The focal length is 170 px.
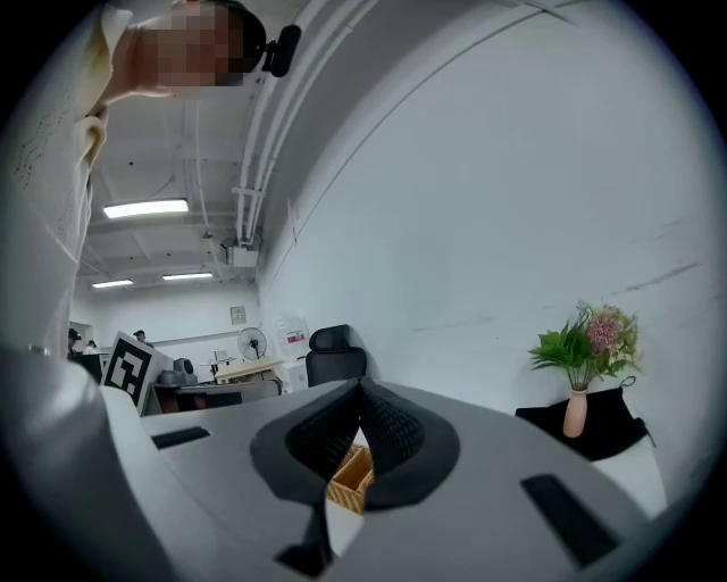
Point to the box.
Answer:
(350,479)

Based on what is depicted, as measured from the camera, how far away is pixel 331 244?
1.135m

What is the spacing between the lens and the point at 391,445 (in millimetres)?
70

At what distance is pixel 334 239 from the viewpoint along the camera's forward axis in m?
1.101

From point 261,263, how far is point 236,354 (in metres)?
2.623

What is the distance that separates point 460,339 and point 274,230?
2.776 meters

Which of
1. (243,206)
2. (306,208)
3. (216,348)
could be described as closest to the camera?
(306,208)

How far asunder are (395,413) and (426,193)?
710 millimetres

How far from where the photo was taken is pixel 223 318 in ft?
12.661

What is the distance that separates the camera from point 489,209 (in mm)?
426

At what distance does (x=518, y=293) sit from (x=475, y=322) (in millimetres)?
160

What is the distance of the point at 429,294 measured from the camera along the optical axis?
0.620 m

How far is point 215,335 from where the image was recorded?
11.995 feet

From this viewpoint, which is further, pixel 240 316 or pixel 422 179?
pixel 240 316

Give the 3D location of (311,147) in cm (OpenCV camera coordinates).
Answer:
(-50.5, -142.9, 133.5)

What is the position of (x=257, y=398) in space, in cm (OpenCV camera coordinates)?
(-10.9, 10.8, 14.4)

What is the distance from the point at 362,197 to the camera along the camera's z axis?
0.857 meters

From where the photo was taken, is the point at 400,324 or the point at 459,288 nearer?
the point at 459,288
